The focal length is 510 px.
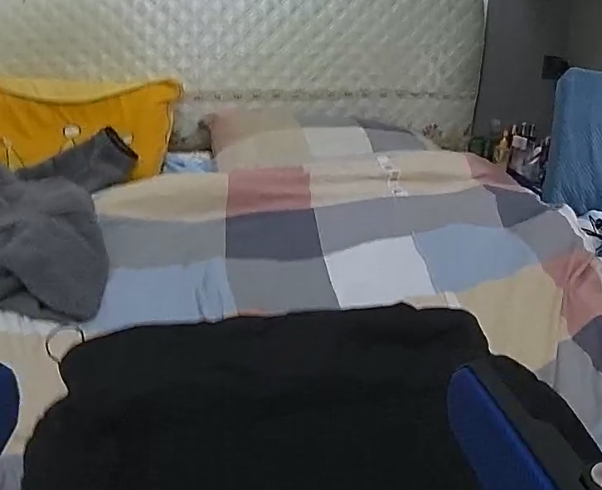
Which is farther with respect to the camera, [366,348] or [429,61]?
[429,61]

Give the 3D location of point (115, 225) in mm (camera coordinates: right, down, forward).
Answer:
(-349, -35, 920)

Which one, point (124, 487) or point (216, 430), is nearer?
point (124, 487)

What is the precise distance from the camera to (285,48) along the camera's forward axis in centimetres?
135.0

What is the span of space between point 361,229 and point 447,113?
0.767m

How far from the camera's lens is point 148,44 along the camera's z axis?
1.255 m

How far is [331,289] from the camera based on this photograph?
85.5 centimetres

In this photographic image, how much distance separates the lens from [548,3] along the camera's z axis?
4.787 feet

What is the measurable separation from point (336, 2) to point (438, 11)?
32.7cm

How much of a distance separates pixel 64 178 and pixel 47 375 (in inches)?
21.67

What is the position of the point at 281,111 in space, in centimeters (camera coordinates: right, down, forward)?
(-5.0, -36.9, 138.6)

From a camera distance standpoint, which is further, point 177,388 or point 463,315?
point 463,315

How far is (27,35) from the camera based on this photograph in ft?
3.774

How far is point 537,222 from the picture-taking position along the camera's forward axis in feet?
3.461

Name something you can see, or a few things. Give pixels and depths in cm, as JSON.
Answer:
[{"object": "checked quilt", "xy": [321, 236], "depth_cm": 97.8}, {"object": "blue chair", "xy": [593, 135], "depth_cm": 123.4}, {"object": "black garment", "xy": [261, 450], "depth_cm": 39.2}, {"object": "padded headboard", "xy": [196, 35], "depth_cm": 128.0}, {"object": "yellow pillow", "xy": [64, 127], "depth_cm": 116.3}]

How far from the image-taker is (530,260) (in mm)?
936

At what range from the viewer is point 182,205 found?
3.262 ft

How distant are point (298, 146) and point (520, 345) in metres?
0.718
